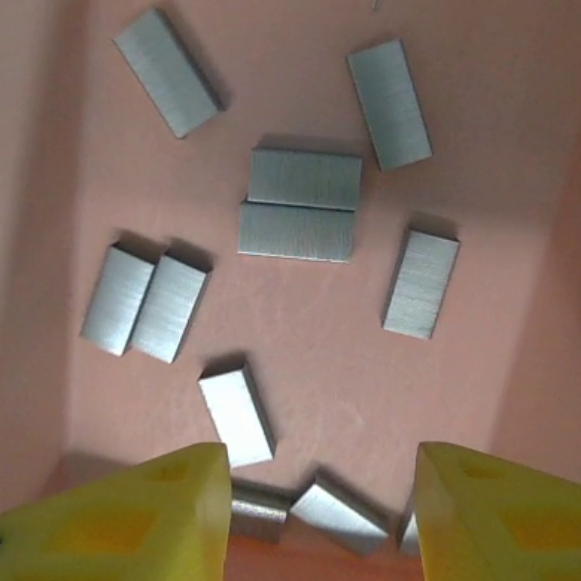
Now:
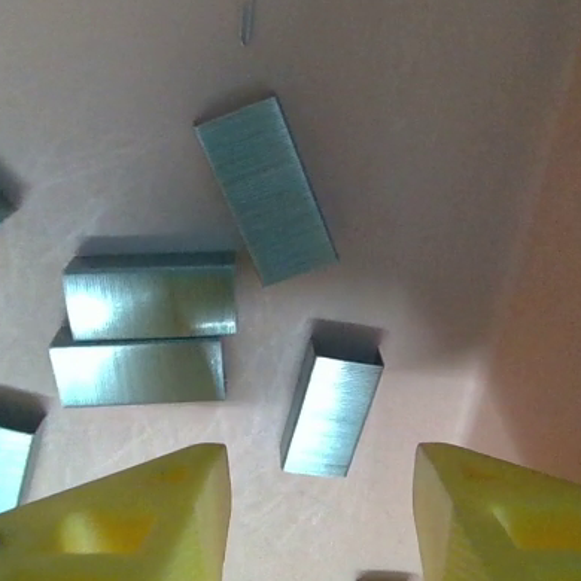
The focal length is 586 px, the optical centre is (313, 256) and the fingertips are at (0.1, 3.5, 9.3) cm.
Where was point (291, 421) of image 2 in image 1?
[390, 288]
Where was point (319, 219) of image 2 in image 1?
[422, 125]
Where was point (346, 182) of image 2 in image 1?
[442, 102]
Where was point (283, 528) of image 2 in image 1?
[379, 382]
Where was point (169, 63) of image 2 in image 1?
[334, 18]
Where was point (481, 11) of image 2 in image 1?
out of view
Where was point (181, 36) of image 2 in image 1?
[343, 3]
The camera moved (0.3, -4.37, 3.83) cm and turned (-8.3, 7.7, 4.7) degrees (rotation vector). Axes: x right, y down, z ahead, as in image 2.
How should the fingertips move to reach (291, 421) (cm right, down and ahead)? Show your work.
Match in image 1: (390, 288)
Lens distortion: small
Corrected for the turn = (390, 288) rotated by (8.3, -7.7, -4.7) degrees = (310, 200)
Shift in y = 200 - 421 = -221 px
Pixels from centre = 200 - 256 = -56 px
Depth = (focal length * move down - pixels from centre * move ahead) / shift = (586 * (-4.37) - (-56) * 3.83) / (-221) = (-2560.82 - (-214.48)) / (-221) = -2346.34 / (-221) = 10.6 cm
Right of the camera = (x - centre x) * depth / focal length = (291 - 313) * 10.6 / 586 = -0.4 cm
Down from the camera = (y - centre y) * depth / focal length = (421 - 256) * 10.6 / 586 = 3.0 cm
From the fingertips = (right, down, depth) - fingertips = (-0.4, 3.0, 10.6) - (0.1, 3.5, 9.3) = (-0.5, -0.5, 1.3) cm
Would closing now pinch that exact spot? maybe
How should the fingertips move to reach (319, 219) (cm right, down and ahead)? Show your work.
Match in image 1: (422, 125)
Lens distortion: small
Corrected for the turn = (422, 125) rotated by (8.3, -7.7, -4.7) degrees = (330, 29)
Shift in y = 29 - 219 = -190 px
Pixels from centre = 29 - 256 = -227 px
Depth = (focal length * move down - pixels from centre * move ahead) / shift = (586 * (-4.37) - (-227) * 3.83) / (-190) = (-2560.82 - (-869.41)) / (-190) = -1691.41 / (-190) = 8.9 cm
Right of the camera = (x - centre x) * depth / focal length = (319 - 313) * 8.9 / 586 = 0.1 cm
Down from the camera = (y - centre y) * depth / focal length = (219 - 256) * 8.9 / 586 = -0.6 cm
From the fingertips = (right, down, depth) - fingertips = (0.1, -0.6, 8.9) - (0.1, 3.5, 9.3) = (0.0, -4.1, -0.4) cm
Would closing now pinch that exact spot? no
